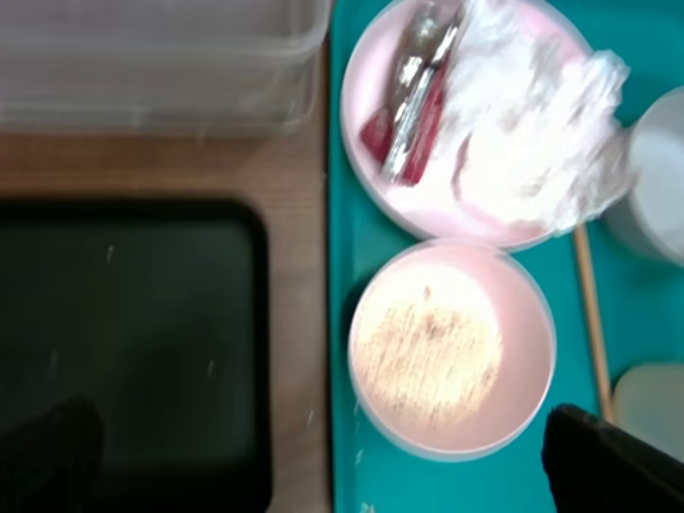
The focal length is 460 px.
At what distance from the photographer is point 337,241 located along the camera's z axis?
0.294m

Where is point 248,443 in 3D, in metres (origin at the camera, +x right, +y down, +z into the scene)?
(-0.058, 0.116, 0.283)

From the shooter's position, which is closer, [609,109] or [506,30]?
[506,30]

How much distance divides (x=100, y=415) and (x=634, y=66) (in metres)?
0.442

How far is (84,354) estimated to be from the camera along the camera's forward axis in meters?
0.272

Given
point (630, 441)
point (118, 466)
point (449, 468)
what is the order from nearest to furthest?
point (630, 441) → point (118, 466) → point (449, 468)

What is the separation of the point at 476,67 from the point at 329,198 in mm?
120

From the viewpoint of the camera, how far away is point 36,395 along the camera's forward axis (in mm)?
266

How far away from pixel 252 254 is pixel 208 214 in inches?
1.50

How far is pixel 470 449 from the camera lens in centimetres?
27.4

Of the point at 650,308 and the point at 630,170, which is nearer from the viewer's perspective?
the point at 630,170

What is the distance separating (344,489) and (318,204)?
0.593 ft

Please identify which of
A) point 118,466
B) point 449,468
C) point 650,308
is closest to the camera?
point 118,466

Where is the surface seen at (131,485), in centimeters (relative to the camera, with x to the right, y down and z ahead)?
(-12.6, 13.7, 26.9)

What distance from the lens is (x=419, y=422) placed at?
28.5cm

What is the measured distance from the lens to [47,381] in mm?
268

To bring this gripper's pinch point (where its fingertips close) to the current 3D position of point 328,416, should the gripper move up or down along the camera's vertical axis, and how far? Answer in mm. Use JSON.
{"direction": "down", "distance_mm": 68}

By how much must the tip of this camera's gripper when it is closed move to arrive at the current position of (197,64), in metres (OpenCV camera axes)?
(-0.066, -0.128, 0.128)

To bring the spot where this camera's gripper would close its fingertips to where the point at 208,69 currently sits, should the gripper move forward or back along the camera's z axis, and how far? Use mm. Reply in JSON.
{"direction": "forward", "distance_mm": 137}

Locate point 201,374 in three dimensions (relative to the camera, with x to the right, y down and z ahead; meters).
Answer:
(-0.087, 0.073, 0.282)

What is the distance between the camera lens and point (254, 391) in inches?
11.28

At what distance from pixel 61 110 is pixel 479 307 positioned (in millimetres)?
290

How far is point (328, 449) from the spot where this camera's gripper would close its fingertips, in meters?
0.217

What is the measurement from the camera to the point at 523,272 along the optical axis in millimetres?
319

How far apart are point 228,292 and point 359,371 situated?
3.74 inches

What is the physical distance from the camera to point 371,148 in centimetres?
30.1
